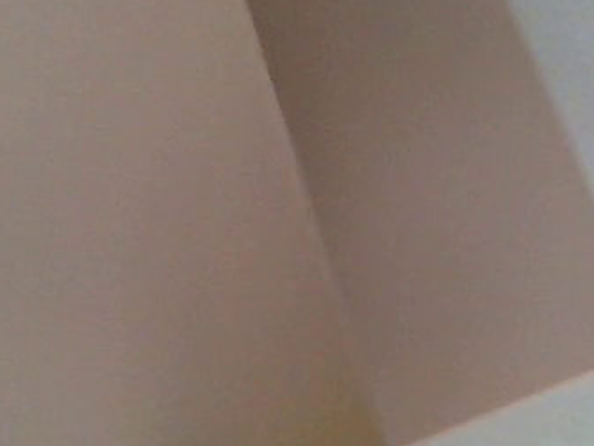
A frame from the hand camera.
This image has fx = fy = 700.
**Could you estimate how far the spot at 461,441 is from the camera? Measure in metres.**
0.222

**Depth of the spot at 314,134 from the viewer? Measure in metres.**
0.230

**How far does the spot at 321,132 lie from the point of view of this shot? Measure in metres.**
0.229

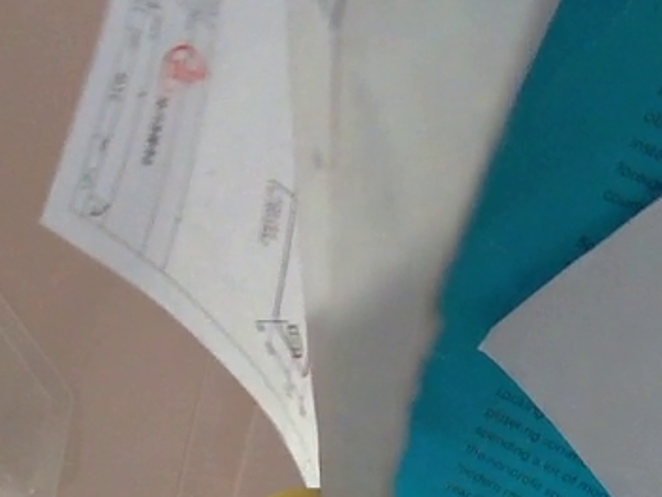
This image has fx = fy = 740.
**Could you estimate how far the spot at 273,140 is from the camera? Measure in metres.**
0.200

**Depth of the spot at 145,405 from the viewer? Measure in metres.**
0.239

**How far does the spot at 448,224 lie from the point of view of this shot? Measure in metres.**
0.189

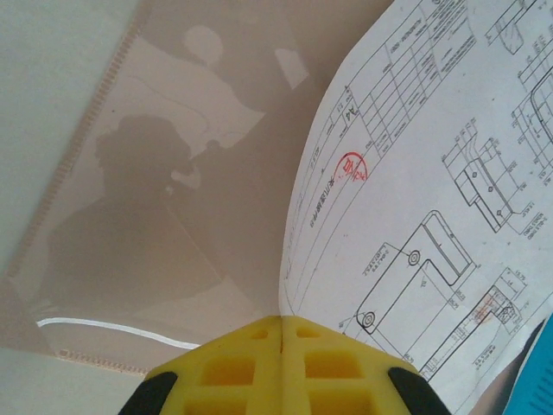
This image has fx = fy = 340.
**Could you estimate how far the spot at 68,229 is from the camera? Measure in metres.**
0.120

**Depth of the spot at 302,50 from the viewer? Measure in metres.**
0.140

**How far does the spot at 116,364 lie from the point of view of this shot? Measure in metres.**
0.134

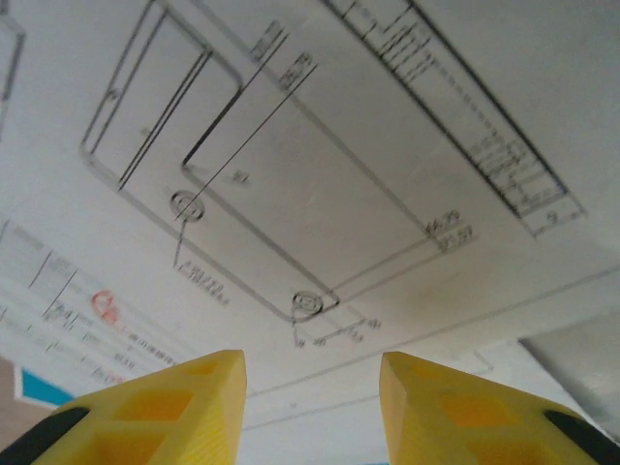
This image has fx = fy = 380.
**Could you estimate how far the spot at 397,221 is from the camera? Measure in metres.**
0.082

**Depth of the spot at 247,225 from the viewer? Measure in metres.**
0.094

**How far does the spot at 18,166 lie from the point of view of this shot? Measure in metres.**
0.101

